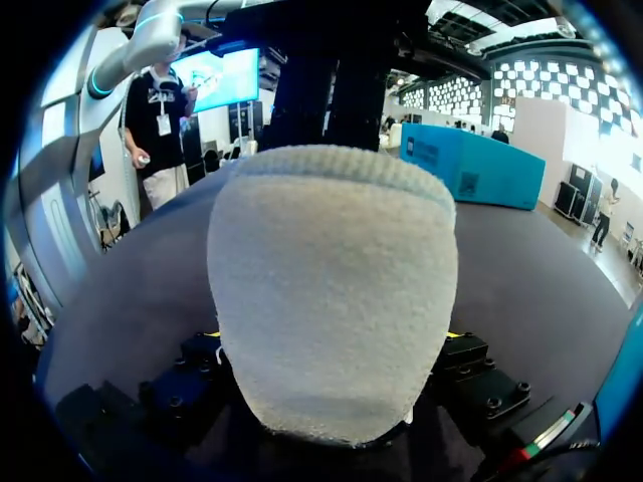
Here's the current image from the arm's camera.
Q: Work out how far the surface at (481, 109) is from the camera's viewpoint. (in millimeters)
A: ~3807mm.
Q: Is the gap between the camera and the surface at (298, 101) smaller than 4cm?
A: No.
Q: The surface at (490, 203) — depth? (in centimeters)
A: ~35.8cm.
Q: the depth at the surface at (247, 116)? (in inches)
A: ~136.6in.
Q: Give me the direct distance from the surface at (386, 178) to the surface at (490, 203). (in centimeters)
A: ~45.6cm.
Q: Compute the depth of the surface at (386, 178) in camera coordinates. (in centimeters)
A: ~4.4cm.
